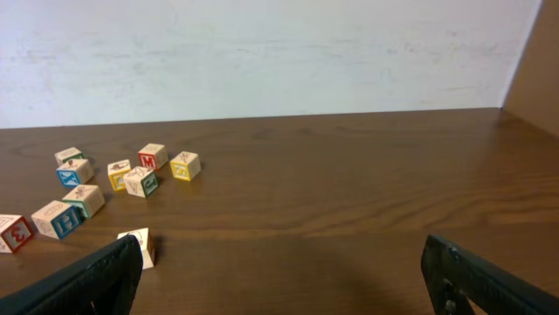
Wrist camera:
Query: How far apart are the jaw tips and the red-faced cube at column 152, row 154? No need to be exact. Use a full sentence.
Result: Measured from the fingertips, the red-faced cube at column 152, row 154 is 389 millimeters away.
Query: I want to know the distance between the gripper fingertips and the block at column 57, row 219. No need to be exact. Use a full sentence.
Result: The Euclidean distance from the gripper fingertips to the block at column 57, row 219 is 338 millimeters.
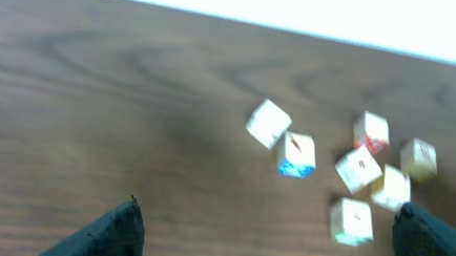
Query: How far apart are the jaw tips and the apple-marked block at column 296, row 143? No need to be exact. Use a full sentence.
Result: Measured from the fingertips, the apple-marked block at column 296, row 143 is 254 millimeters away.
